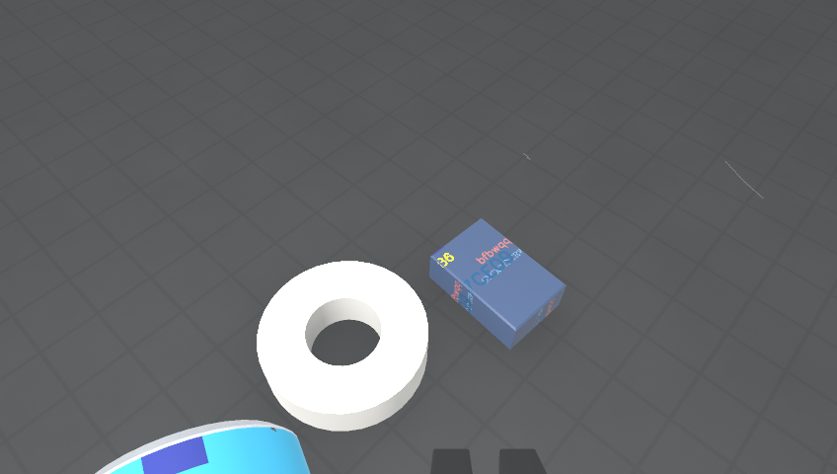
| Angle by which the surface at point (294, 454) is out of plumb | 18 degrees |
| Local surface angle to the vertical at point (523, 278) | 90 degrees |
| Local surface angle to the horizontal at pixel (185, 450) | 12 degrees |
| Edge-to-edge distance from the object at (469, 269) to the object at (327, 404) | 1.8 centimetres |
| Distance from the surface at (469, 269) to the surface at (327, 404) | 8.6 centimetres |
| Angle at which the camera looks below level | 52 degrees |
